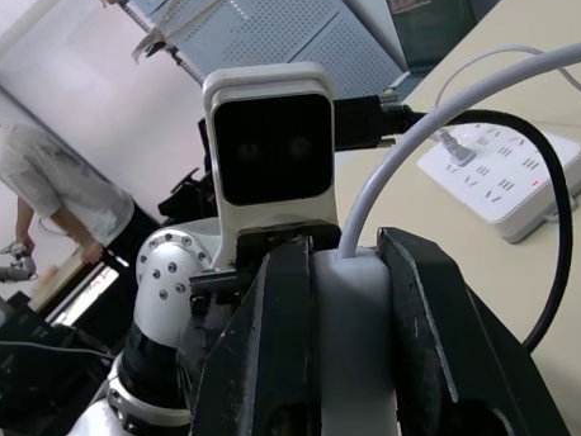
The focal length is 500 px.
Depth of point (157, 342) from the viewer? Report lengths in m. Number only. 0.268
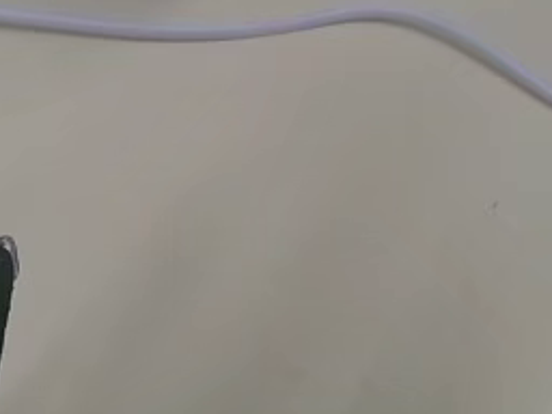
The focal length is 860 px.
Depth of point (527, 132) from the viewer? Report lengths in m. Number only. 0.257
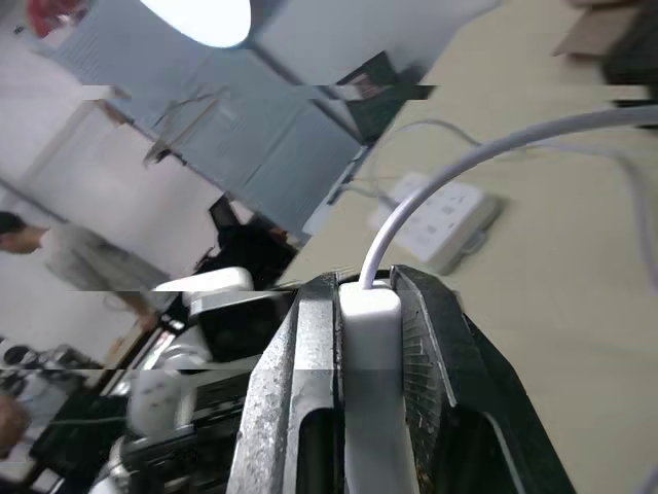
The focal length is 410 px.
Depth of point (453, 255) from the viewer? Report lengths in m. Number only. 0.372
